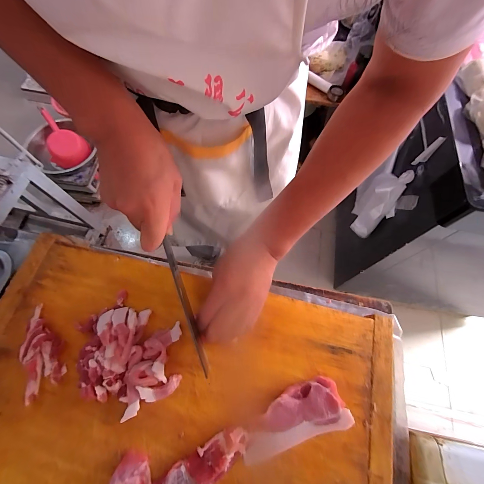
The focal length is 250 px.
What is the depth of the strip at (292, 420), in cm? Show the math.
Edges: (243, 455), (351, 414)
True size: about 14.6 cm
Size in the image = sqrt((351 - 243)^2 + (455 - 414)^2) = 116 px
Distance from the camera = focal length * true size / size in the image = 250 * 14.6 / 116 = 31.5 cm
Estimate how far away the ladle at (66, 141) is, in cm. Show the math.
Edges: (39, 110), (91, 149)
True size: about 32.8 cm
Size in the image = sqrt((91 - 39)^2 + (149 - 110)^2) = 65 px
Distance from the camera = focal length * true size / size in the image = 250 * 32.8 / 65 = 126.2 cm
